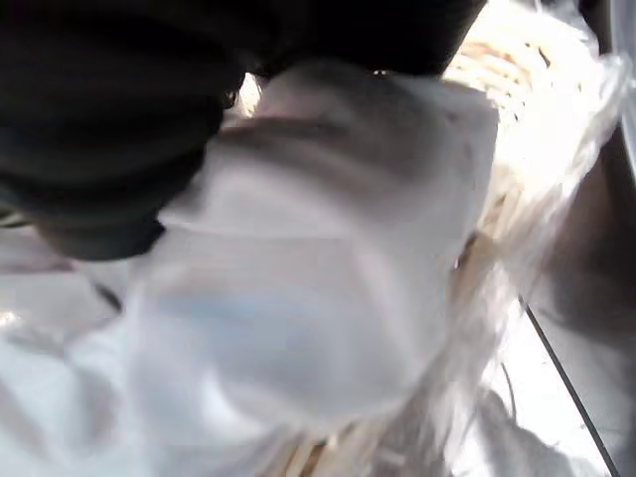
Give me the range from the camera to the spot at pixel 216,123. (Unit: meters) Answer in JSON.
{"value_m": 0.061}

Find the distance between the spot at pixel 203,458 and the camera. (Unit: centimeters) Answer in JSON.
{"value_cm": 8.4}

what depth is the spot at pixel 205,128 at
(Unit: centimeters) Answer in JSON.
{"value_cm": 6.0}

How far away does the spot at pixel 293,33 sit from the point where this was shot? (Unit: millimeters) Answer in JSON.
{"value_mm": 67}

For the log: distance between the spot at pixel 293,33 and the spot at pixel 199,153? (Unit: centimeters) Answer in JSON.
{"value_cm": 3.3}

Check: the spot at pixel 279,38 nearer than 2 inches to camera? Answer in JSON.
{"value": false}

